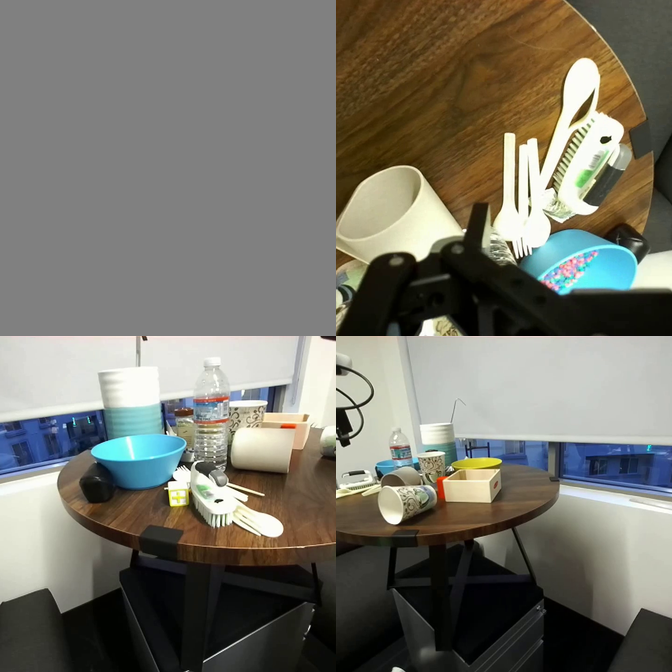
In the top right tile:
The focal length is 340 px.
Which is closer to where the photo was taken from, point (535,187) or point (596,39)?
(1) point (596,39) (2) point (535,187)
(1) point (596,39)
The round dark-brown wood-grain table at (405,93) vs point (656,116): is the first one nearer the camera?
(1) Yes (2) No
(1) Yes
Estimate the camera's range to point (657,143).
(1) 0.75 m (2) 2.82 m (3) 1.46 m (4) 5.45 m
(3) 1.46 m
Could you tell me how far apart point (657,143) and the round dark-brown wood-grain table at (405,93) really are?
(1) 1.39 m (2) 2.89 m
(1) 1.39 m
Tell me how far into the scene point (364,200) sits, measured from the camera.
(1) 0.29 m (2) 0.51 m (3) 0.90 m (4) 0.17 m
(1) 0.29 m
